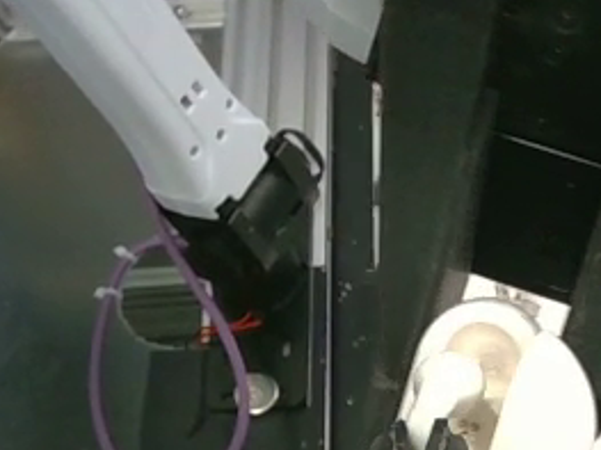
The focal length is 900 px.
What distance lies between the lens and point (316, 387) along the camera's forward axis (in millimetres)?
620

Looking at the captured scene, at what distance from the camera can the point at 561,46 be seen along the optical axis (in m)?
0.17

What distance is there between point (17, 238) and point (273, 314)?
216 millimetres

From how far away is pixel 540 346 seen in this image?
149 millimetres

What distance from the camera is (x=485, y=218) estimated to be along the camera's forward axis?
20.9 cm

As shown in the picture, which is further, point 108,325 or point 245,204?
point 108,325

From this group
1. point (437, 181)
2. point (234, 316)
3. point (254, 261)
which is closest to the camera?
point (437, 181)

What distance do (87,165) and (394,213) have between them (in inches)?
24.13

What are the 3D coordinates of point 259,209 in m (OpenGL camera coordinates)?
(-0.022, 0.008, -0.541)

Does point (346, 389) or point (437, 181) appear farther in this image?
point (346, 389)

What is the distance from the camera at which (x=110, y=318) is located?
26.67 inches

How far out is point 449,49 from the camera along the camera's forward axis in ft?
0.52

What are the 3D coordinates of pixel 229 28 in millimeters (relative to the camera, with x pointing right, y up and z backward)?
(-57, 165, -813)

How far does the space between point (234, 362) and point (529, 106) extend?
1.464 ft

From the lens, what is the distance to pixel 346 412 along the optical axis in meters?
0.61

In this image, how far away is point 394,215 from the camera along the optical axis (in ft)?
0.56

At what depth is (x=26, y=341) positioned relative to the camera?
0.68 m

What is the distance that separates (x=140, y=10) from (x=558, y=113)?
31.7 cm

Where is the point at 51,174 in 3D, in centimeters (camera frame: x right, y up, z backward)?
(-19.1, 3.7, -75.8)

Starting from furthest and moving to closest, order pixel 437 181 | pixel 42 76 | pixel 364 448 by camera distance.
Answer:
pixel 42 76
pixel 364 448
pixel 437 181

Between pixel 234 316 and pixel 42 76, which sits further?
pixel 42 76

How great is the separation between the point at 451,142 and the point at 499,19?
0.02m

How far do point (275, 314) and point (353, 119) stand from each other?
18.3 centimetres
